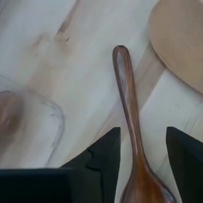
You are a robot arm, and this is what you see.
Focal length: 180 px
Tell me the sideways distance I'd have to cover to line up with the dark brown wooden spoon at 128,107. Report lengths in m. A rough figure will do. I'd say 0.01 metres left.
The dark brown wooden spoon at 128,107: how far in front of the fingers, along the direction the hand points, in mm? Something like 72 millimetres.
